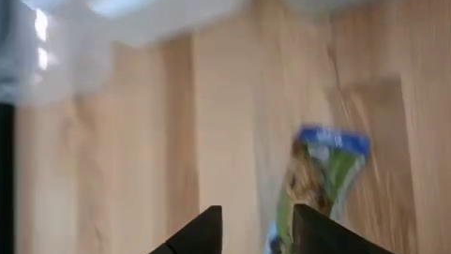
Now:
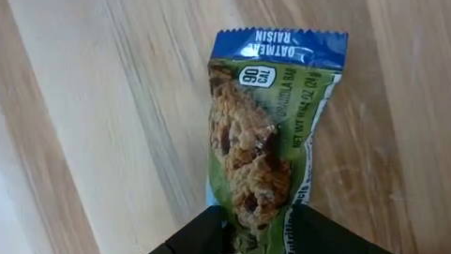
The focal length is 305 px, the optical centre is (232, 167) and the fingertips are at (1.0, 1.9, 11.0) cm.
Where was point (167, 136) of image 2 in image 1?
[269, 171]
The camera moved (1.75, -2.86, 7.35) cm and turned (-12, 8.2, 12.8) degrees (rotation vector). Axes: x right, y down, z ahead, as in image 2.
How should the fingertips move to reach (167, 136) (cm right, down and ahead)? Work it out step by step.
Same point in image 1: (269, 171)
Lens distortion: small
With the camera's turn undone = (269, 171) rotated by (12, -8.2, -12.8) degrees = (218, 103)
Shift in x = 218 - 167 = 51 px
Pixels from centre = 218 - 232 = -14 px
Depth = (focal length · move right - pixels from centre · move ahead) / shift = (305 · 1.75 - (-14) · 7.35) / 51 = (533.75 - (-102.9)) / 51 = 636.65 / 51 = 12.5 cm
Right of the camera = (x - centre x) · depth / focal length = (167 - 232) · 12.5 / 305 = -2.7 cm
Down from the camera = (y - centre y) · depth / focal length = (136 - 167) · 12.5 / 305 = -1.3 cm
From the fingertips = (right, down, depth) - fingertips = (-2.7, -1.3, 12.5) - (1.0, 1.9, 11.0) = (-3.7, -3.2, 1.5) cm
Between the fingers? no
